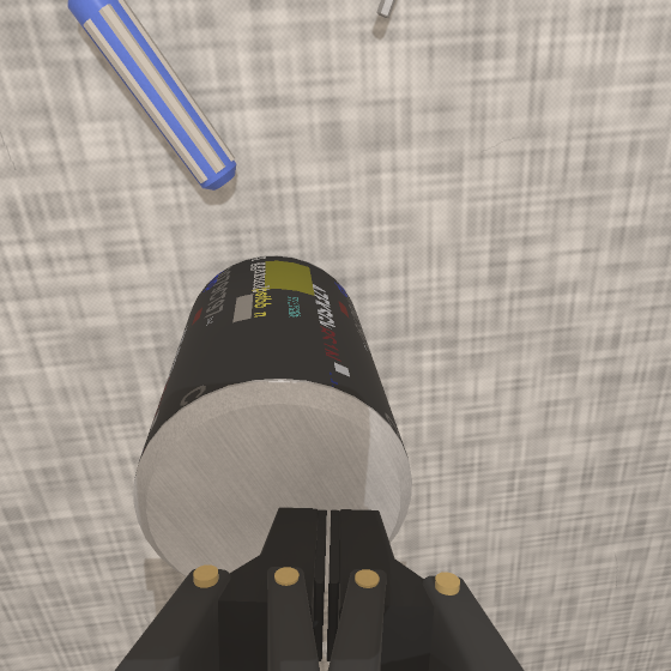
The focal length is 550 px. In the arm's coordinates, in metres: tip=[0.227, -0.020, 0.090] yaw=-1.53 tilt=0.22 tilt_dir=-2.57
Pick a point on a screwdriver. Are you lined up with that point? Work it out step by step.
Screwdriver: at (156, 89)
Spot straight below the gripper: (323, 506)
Error right in the picture ≈ -0.050 m
Error up in the picture ≈ 0.097 m
Picture right, in the arm's axes = (cos(yaw), sin(yaw)) = (cos(-1.53), sin(-1.53)) = (0.041, -0.999)
Picture up, in the arm's axes = (-sin(yaw), cos(yaw)) = (0.999, 0.041)
Move = error right · picture right + error up · picture up = -0.050 · (0.041, -0.999) + 0.097 · (0.999, 0.041) = (0.095, 0.054) m
Target = tip + move = (0.227, -0.020) + (0.095, 0.054) = (0.322, 0.034) m
Distance to move = √(0.095² + 0.054²) = 0.109 m
Lined up (within 0.02 m)? 0.109 ≥ 0.02, so no
